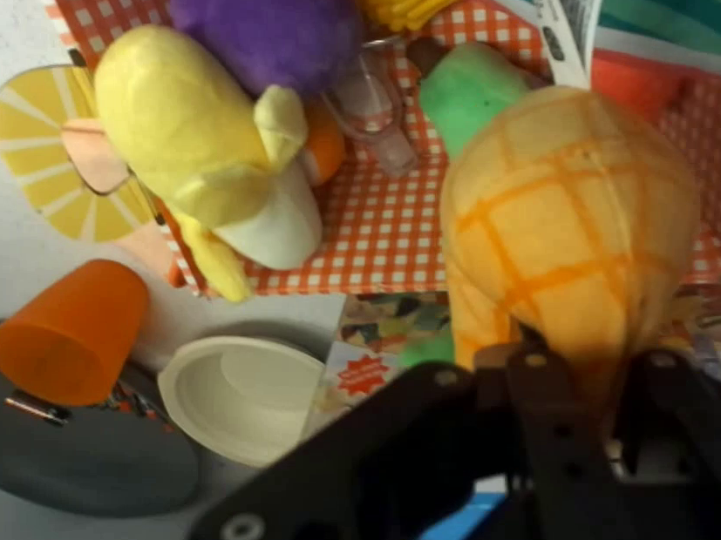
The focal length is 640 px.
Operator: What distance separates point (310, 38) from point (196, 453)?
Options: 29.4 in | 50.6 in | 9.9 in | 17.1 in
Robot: 17.1 in
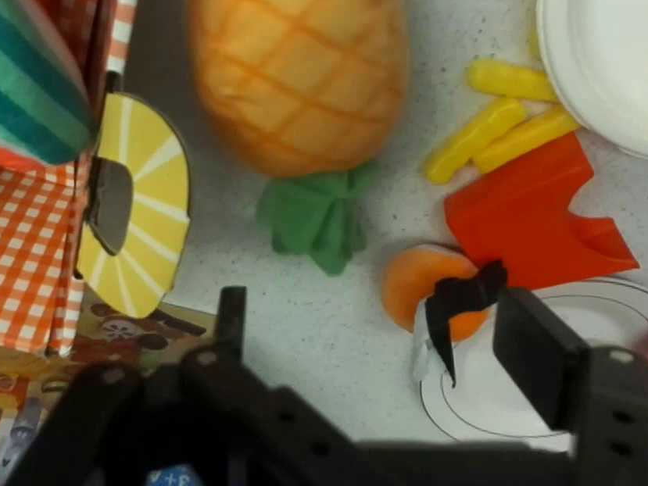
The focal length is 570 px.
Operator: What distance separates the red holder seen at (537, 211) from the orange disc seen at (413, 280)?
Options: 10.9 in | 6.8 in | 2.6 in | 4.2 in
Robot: 2.6 in
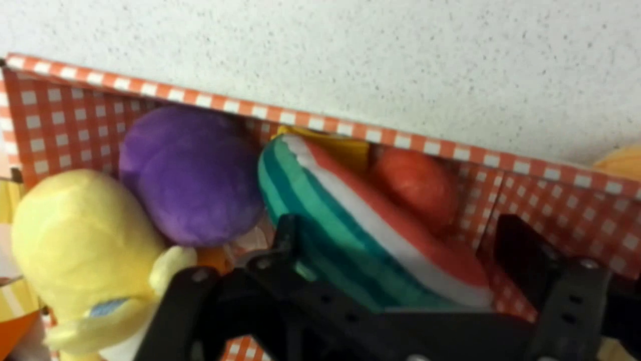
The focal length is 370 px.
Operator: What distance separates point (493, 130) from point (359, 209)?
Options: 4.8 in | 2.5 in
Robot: 4.8 in
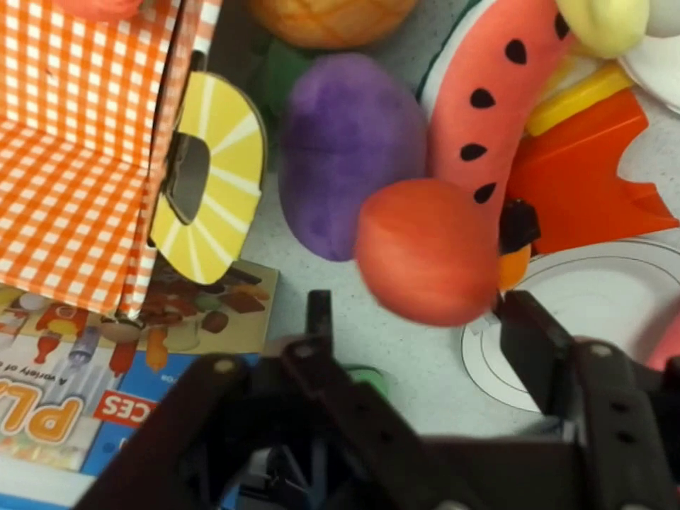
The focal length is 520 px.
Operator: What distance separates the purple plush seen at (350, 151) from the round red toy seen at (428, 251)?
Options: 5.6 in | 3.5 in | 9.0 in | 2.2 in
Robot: 2.2 in
